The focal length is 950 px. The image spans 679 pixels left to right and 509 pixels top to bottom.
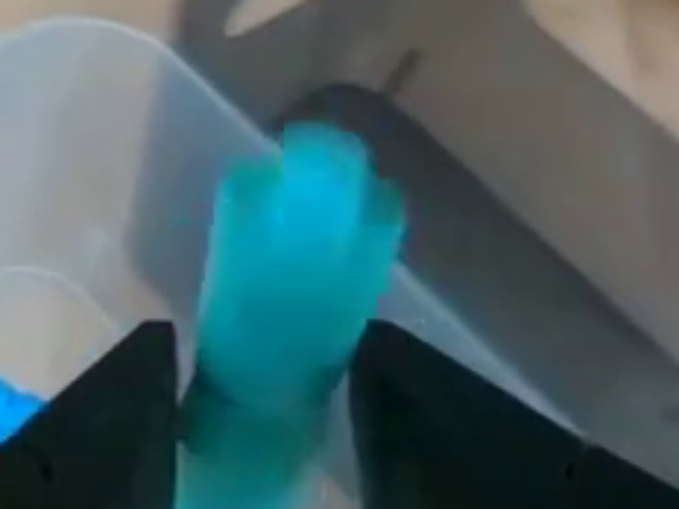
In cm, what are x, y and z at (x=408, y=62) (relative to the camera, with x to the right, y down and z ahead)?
(2.2, -6.5, 33.0)

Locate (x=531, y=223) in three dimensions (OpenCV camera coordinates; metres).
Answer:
(0.062, -0.011, 0.336)

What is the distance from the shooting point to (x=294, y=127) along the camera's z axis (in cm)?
31.4

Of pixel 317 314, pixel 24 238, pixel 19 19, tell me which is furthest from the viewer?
pixel 19 19

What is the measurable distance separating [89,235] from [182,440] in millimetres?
156

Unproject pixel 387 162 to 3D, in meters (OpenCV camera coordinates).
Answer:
(0.014, -0.031, 0.324)

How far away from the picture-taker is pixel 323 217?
0.097 meters

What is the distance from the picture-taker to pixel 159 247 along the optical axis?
25.3cm

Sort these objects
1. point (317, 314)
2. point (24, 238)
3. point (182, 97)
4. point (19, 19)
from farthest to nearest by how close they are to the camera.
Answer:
point (19, 19) → point (24, 238) → point (182, 97) → point (317, 314)

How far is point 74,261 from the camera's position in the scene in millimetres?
250

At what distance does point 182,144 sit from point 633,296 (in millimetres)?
173

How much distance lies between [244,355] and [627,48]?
14.49 inches

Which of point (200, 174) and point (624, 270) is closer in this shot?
point (200, 174)

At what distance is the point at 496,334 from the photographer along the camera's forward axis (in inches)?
11.98

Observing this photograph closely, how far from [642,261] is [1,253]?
0.201 m

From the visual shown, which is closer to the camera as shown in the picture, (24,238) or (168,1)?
(24,238)

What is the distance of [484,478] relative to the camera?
0.073 m

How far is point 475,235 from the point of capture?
0.324 meters

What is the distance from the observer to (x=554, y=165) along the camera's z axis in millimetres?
324

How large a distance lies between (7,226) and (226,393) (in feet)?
0.504

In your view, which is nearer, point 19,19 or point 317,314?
point 317,314

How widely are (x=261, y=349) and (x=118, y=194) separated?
153 millimetres

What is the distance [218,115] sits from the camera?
8.15 inches
